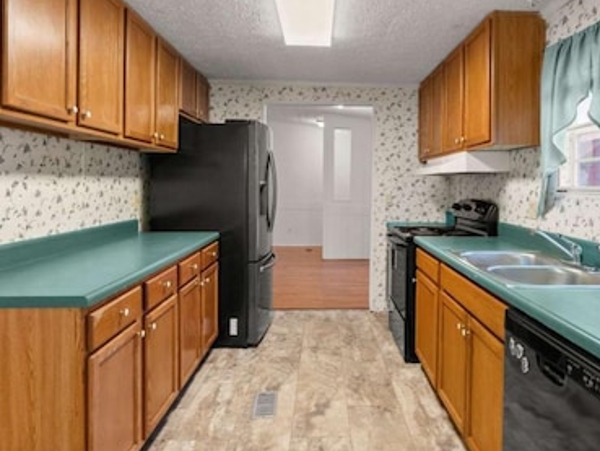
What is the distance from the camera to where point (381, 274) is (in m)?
4.51

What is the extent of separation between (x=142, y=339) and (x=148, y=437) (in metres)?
0.52

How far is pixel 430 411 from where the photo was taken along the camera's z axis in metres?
2.49

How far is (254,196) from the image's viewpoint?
11.3ft

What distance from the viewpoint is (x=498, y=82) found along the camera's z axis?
2441 millimetres

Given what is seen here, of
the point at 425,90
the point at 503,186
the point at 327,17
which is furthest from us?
the point at 425,90

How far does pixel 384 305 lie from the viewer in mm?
4484

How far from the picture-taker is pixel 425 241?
2.83m

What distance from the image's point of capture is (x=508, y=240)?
9.48ft

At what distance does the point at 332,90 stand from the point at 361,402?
293 centimetres

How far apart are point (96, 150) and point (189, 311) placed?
1.16 metres

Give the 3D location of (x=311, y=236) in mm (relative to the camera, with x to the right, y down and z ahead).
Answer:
(265, 208, 8819)

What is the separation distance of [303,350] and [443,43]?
2.46m

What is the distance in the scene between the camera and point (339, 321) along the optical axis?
419cm

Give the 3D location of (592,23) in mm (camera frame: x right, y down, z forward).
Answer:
(1415, -972, 1979)

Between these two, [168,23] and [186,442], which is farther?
[168,23]

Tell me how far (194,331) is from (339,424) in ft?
3.48

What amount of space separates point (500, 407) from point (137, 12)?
2.73 m

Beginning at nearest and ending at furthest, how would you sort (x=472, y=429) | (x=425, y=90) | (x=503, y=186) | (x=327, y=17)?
(x=472, y=429)
(x=327, y=17)
(x=503, y=186)
(x=425, y=90)

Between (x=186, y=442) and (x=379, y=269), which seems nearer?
(x=186, y=442)

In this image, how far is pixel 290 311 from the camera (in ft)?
14.9

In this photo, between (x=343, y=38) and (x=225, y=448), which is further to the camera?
(x=343, y=38)

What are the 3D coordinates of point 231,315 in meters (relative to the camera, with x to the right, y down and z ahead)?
(-0.50, 0.68, 3.52)
